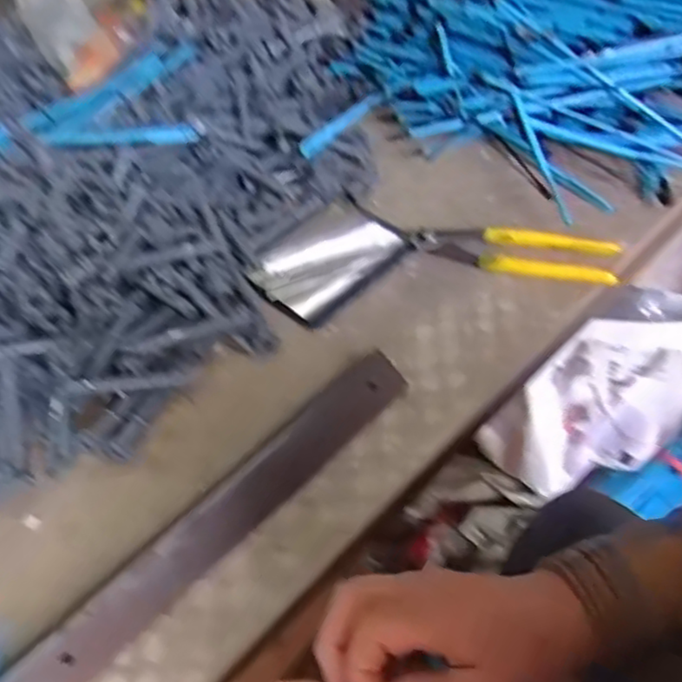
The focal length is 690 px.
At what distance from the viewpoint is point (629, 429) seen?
0.969 m

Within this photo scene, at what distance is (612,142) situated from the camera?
604 millimetres

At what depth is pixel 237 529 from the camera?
451mm

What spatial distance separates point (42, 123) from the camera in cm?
71.2

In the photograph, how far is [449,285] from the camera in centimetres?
56.5

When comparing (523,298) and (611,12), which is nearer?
(523,298)

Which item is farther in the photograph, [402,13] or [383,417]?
[402,13]

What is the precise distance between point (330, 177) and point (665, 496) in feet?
2.319

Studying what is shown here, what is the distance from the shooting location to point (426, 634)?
309mm

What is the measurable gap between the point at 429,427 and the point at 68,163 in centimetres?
39.7

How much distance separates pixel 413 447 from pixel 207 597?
0.549ft

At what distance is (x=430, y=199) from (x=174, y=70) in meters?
0.312

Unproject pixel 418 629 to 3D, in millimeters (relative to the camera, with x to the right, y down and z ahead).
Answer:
(35, 130, 309)

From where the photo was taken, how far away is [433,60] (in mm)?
698

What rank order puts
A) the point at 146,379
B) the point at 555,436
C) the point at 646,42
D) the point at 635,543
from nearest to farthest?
the point at 635,543, the point at 146,379, the point at 646,42, the point at 555,436

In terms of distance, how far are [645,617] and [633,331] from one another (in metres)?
0.560

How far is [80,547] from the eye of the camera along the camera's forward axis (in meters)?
0.465

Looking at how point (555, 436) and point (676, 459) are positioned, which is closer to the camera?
point (555, 436)

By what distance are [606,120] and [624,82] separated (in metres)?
0.033

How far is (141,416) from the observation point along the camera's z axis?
50.9cm

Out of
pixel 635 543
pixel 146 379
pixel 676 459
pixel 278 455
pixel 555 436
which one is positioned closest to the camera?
pixel 635 543

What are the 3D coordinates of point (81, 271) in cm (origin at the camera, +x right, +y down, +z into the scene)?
(-21.0, -5.7, 55.7)

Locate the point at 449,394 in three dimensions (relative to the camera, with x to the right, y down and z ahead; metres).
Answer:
(0.079, 0.039, 0.501)
